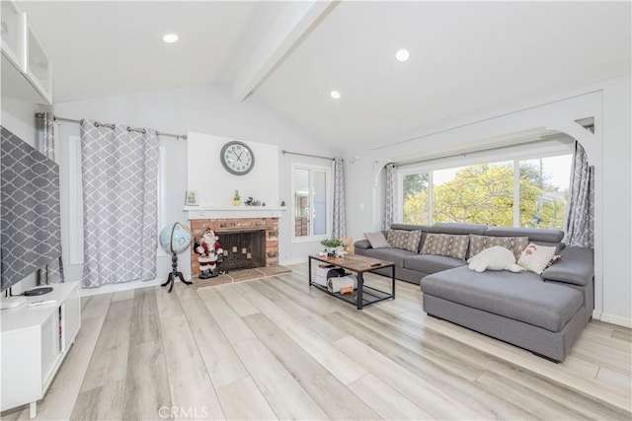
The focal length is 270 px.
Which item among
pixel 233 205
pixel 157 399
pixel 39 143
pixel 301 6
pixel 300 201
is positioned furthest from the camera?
pixel 300 201

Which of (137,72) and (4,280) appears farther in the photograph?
(137,72)

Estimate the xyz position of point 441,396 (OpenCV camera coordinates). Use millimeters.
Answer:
(763, 1132, 1632)

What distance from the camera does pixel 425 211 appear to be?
5371 mm

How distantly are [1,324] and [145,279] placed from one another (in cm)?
248

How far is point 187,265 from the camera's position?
4.26 m

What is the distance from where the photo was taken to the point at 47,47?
2.28 m

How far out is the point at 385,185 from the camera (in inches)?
222

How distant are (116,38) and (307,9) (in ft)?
5.82

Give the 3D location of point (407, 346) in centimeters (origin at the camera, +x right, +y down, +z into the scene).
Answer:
(75, 112, 221)

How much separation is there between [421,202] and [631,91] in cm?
315

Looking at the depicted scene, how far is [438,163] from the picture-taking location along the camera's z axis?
5.04m

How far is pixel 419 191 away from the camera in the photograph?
17.9 feet

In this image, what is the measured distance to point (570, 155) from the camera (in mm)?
3561

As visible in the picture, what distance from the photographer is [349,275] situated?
3.69 metres

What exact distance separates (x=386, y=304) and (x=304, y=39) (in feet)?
10.4

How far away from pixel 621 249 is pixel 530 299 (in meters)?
1.41

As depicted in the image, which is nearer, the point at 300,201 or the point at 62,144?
the point at 62,144

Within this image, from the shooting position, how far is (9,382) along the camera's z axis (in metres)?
1.40

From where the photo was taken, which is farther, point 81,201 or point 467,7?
point 81,201

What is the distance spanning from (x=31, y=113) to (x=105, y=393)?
3209 mm

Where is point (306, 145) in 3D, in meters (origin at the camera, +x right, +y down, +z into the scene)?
(-0.20, -1.36, 5.62)

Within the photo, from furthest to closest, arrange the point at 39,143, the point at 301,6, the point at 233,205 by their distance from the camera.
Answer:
the point at 233,205 > the point at 39,143 > the point at 301,6
